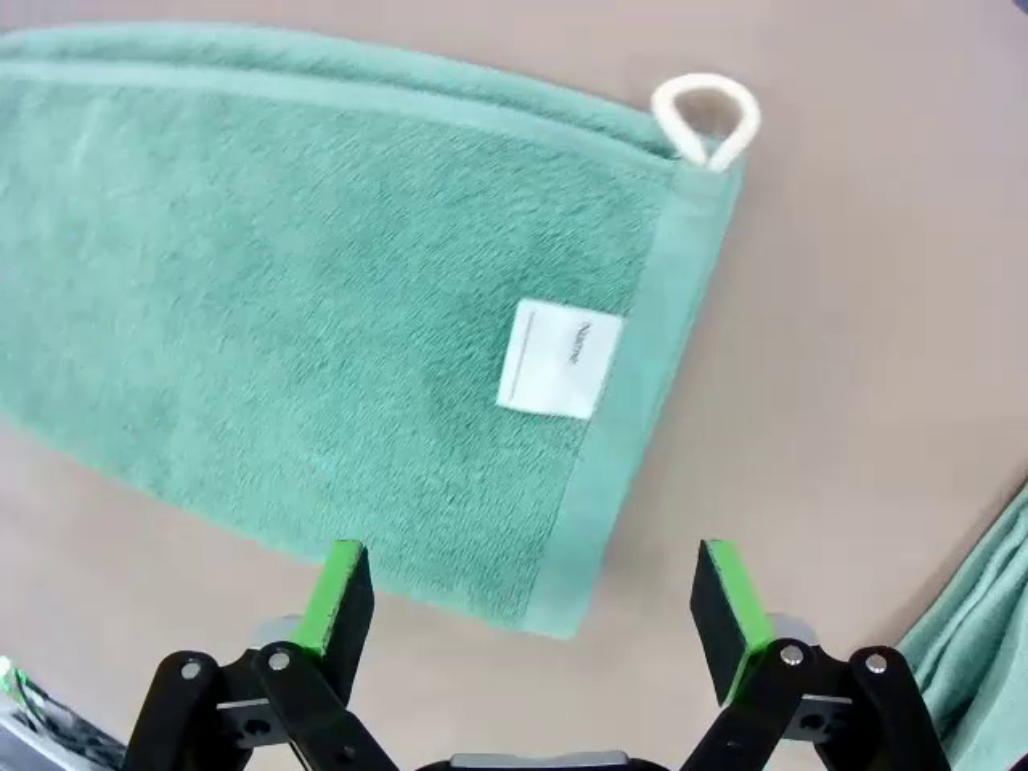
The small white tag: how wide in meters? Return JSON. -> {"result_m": 0.032}
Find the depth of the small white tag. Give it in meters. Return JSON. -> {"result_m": 0.182}
